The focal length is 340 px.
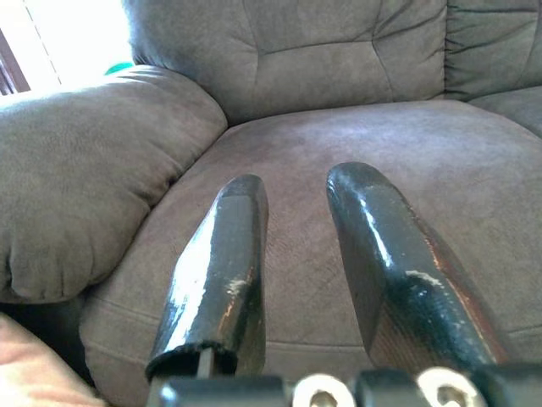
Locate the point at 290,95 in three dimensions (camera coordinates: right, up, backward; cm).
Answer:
(4.1, 19.8, -67.0)

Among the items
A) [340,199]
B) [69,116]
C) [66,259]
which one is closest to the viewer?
[340,199]

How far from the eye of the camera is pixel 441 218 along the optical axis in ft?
0.996

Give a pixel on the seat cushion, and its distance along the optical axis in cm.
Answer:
(339,144), 43.5 cm

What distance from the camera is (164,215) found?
378mm

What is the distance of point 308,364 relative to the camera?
282 millimetres

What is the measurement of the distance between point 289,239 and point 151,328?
146mm

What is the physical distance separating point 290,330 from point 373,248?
241mm

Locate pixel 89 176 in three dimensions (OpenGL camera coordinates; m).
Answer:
(-0.176, 0.019, -0.332)

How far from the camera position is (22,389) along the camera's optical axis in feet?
0.923

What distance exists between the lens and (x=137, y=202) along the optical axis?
0.370m

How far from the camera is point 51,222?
28.2 cm

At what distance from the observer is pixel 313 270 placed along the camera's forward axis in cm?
29.5

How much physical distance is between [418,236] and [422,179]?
1.008 feet

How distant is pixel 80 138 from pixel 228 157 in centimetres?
18.5

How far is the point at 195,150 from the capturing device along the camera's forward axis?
53.3 cm

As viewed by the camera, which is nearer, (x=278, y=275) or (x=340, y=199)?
(x=340, y=199)

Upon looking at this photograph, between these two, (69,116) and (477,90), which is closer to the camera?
(69,116)
